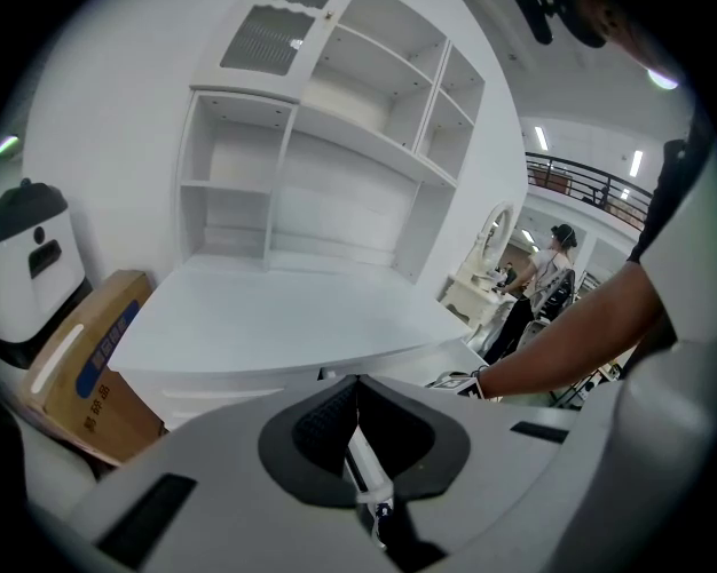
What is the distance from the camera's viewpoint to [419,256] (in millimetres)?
868

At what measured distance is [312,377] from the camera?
32.2cm

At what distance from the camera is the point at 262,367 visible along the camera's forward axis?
9.78 inches

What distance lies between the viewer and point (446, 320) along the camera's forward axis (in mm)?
621

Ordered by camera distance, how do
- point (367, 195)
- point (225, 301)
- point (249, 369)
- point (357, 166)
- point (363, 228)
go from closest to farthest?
point (249, 369)
point (225, 301)
point (357, 166)
point (367, 195)
point (363, 228)

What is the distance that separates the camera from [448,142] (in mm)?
664

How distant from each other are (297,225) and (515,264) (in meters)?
5.541

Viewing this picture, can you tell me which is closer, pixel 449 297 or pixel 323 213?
pixel 323 213

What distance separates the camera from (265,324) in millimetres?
335

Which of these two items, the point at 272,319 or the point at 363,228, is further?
the point at 363,228

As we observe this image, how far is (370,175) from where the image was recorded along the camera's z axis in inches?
28.95

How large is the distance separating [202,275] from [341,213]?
2.018 feet

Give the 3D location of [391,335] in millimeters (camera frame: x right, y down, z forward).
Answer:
(85, 128, 436)

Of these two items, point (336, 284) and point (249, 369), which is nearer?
point (249, 369)

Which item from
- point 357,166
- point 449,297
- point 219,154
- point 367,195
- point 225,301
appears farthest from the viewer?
point 449,297

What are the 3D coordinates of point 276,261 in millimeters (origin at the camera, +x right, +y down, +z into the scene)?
(-305, -95, 608)

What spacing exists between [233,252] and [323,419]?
2.338 feet

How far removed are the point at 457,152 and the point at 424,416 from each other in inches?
39.11

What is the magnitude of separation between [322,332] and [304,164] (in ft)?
2.157

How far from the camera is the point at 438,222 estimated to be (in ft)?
2.517

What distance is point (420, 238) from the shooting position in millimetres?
859

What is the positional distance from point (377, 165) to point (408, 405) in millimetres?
906

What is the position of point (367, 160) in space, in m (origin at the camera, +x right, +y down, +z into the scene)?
(0.041, -0.573, 0.691)
